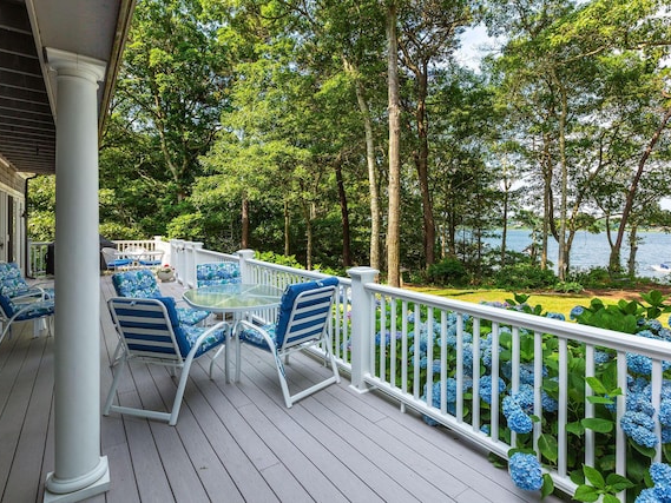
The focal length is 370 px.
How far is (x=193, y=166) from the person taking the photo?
17271 millimetres

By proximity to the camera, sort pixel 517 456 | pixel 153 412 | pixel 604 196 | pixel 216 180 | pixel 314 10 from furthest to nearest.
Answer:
1. pixel 604 196
2. pixel 216 180
3. pixel 314 10
4. pixel 153 412
5. pixel 517 456

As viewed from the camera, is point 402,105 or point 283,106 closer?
point 283,106

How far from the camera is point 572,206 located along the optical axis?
1593cm

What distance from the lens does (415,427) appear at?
259cm

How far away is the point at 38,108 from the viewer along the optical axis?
4.04 metres

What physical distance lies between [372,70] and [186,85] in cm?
979

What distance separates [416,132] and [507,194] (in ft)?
22.0

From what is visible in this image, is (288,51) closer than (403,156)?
Yes

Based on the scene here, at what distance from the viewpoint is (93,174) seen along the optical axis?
6.43 feet

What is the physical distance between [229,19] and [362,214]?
9.06m

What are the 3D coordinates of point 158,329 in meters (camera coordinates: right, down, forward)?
(-1.23, 0.54, 2.60)

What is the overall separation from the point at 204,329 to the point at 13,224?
23.4 ft

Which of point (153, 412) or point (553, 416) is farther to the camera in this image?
point (153, 412)

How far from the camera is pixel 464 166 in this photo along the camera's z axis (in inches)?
635

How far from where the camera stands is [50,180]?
52.6 feet

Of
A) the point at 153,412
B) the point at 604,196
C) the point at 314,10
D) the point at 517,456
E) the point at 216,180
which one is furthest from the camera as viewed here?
the point at 604,196

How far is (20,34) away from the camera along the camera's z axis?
8.60 feet

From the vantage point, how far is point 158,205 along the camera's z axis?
1678 cm

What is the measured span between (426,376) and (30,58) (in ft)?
12.6

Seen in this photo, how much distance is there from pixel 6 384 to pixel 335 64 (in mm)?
10850

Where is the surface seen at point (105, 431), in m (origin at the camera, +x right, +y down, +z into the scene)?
(-1.55, 1.21, 2.51)

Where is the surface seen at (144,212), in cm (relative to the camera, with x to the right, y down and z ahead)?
(-878, -180, 1713)
